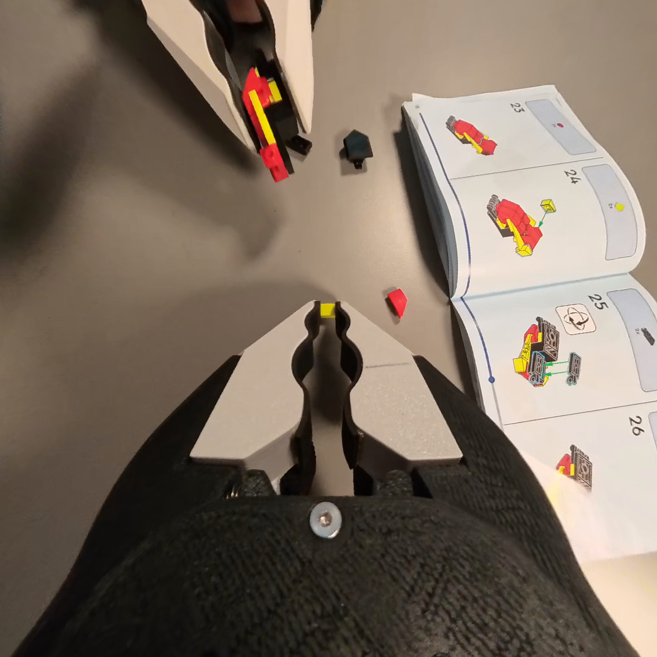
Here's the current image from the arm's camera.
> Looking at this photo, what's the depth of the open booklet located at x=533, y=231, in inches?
I'd estimate 5.6 inches.
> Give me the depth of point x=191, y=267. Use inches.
Point x=191, y=267 sits about 6.4 inches away.
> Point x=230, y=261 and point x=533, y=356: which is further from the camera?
The more distant is point x=230, y=261.
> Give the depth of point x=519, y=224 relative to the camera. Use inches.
Looks like 5.6 inches.
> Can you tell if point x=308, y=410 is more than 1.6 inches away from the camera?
Yep.
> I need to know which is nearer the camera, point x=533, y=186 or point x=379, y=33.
The closer one is point x=533, y=186.
